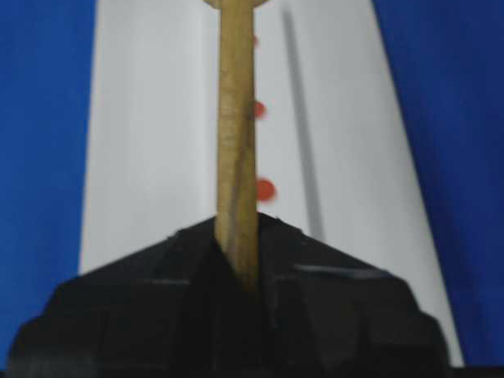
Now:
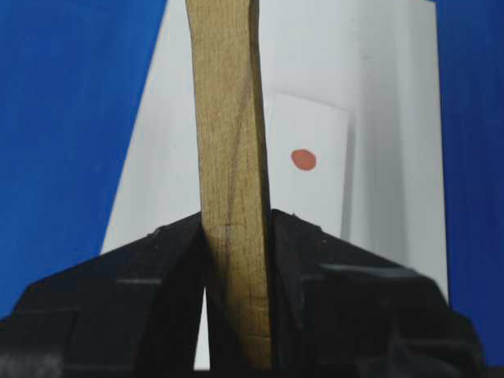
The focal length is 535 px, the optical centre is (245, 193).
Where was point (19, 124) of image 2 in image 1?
[14, 68]
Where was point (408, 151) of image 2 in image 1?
[352, 29]
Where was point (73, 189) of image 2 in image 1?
[69, 107]
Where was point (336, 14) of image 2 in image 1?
out of view
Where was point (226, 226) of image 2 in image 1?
moved
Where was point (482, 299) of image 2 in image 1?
[440, 131]
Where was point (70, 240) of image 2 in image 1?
[73, 146]
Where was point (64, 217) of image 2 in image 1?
[65, 130]
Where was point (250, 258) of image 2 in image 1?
moved
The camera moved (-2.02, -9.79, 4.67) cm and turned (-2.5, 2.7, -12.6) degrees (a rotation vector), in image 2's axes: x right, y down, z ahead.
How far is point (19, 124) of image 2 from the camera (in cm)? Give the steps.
Match in image 1: (14, 68)
Lens distortion: small
Without the rotation = (14, 68) rotated by (2.5, -2.7, 12.6) degrees = (17, -12)
Disparity in y = -12 - 124 = -136 px
Pixels from centre = -12 - 193 = -205 px
Depth = (focal length * move down - pixels from centre * move ahead) / disparity = (535 * (-9.79) - (-205) * 4.67) / (-136) = (-5237.65 - (-957.35)) / (-136) = -4280.3 / (-136) = 31.5 cm
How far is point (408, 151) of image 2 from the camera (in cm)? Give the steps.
Match in image 1: (352, 29)
Lens distortion: small
Without the rotation = (352, 29) rotated by (2.5, -2.7, 12.6) degrees = (363, 30)
Disparity in y = 30 - 151 = -121 px
Pixels from centre = 30 - 193 = -163 px
Depth = (focal length * move down - pixels from centre * move ahead) / disparity = (535 * (-9.79) - (-163) * 4.67) / (-121) = (-5237.65 - (-761.21)) / (-121) = -4476.44 / (-121) = 37.0 cm
